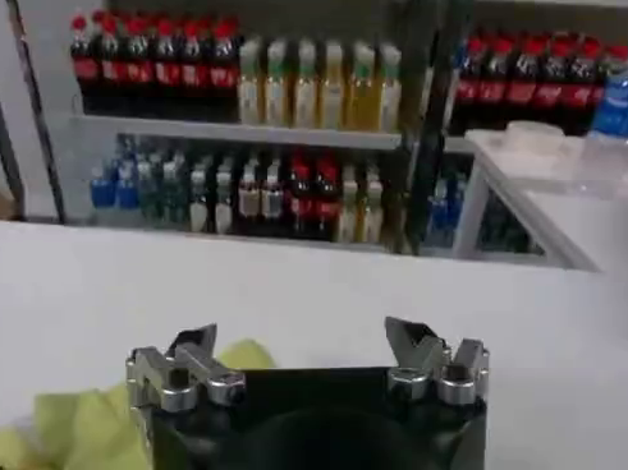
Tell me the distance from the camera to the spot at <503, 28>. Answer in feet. 4.1 feet.
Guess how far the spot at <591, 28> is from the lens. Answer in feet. 4.2 feet.
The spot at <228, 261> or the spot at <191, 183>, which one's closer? The spot at <228, 261>.
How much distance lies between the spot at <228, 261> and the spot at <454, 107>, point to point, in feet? 2.9 feet.
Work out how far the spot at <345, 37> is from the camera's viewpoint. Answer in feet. 4.4 feet.
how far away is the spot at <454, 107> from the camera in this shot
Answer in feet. 3.6 feet.
